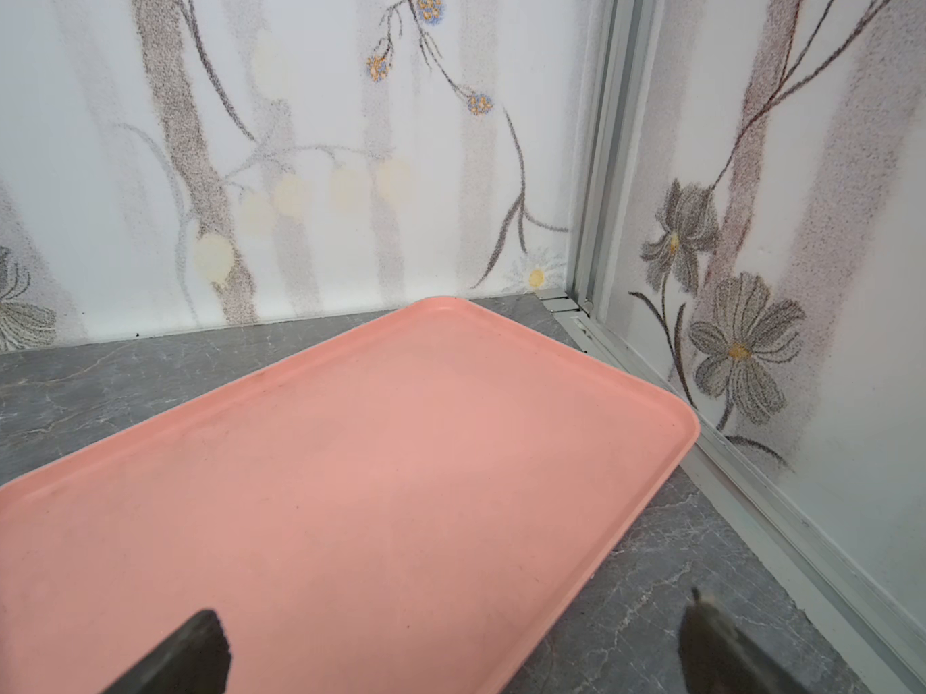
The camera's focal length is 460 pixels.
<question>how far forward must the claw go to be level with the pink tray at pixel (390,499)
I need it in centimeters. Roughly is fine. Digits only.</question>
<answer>15</answer>
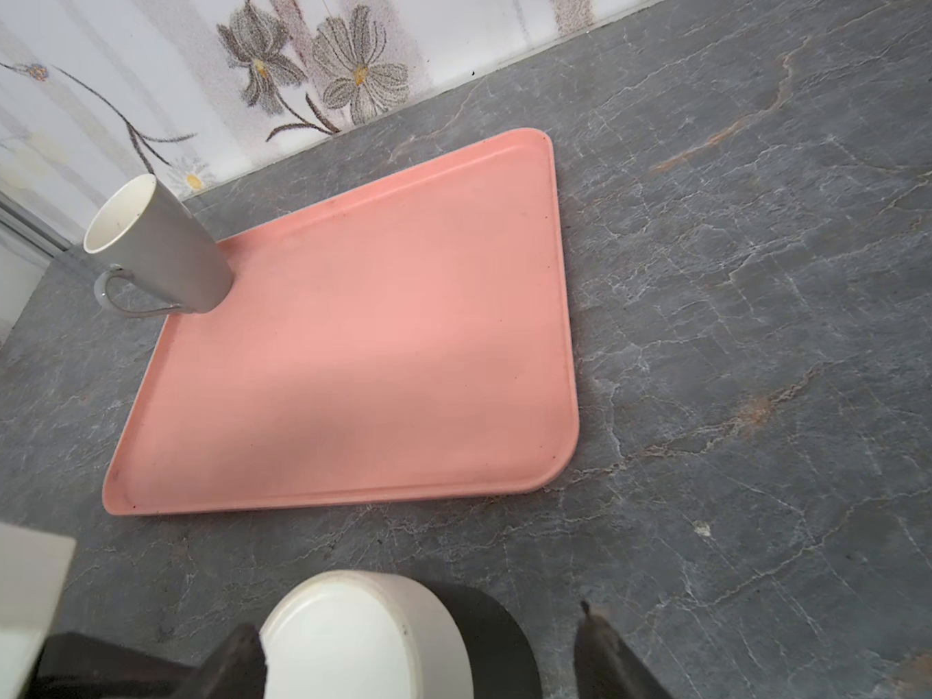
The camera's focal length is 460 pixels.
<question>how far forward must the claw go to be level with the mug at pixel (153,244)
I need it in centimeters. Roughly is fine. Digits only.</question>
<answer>33</answer>
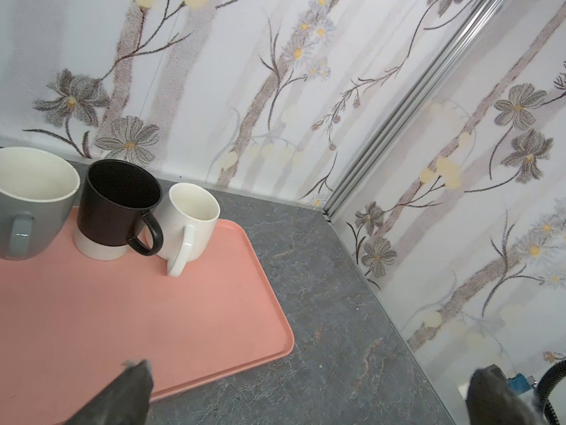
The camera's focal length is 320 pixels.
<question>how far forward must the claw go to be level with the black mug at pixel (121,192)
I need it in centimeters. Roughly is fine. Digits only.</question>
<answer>34</answer>
